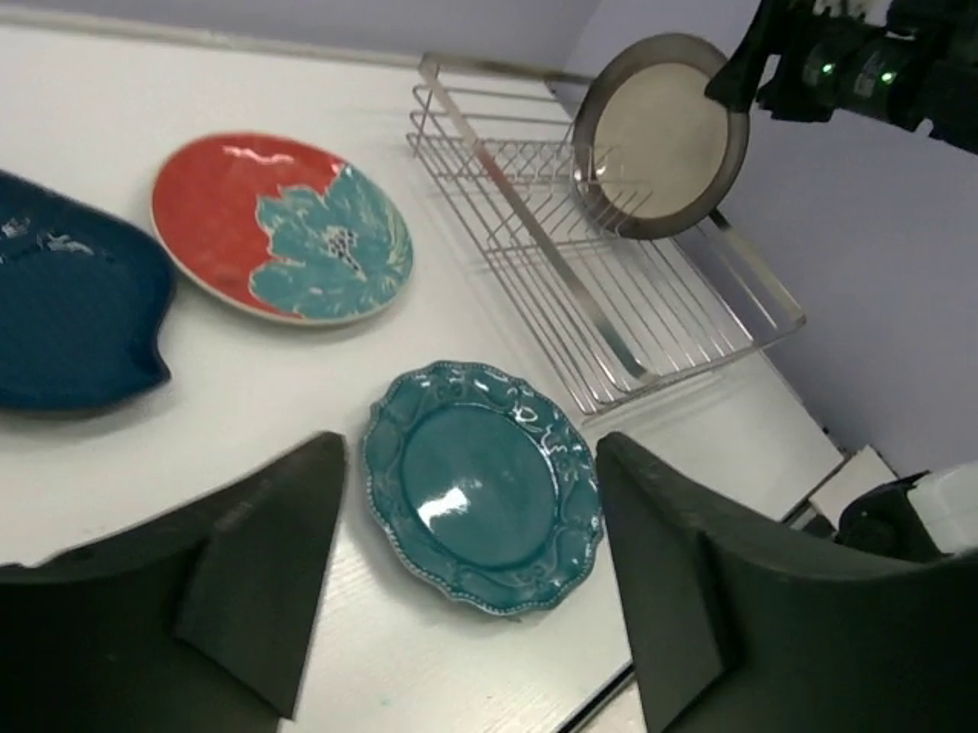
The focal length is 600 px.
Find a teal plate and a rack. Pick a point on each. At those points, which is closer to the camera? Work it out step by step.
Teal plate: pixel (480, 472), depth ≈ 46.3 cm
Rack: pixel (630, 316), depth ≈ 68.6 cm
Comparison: 46.3 < 68.6
Closer to the camera: teal plate
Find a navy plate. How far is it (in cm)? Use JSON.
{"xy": [86, 281], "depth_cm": 38.3}
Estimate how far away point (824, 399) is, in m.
0.800
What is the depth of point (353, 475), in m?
0.420
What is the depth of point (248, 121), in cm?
56.8
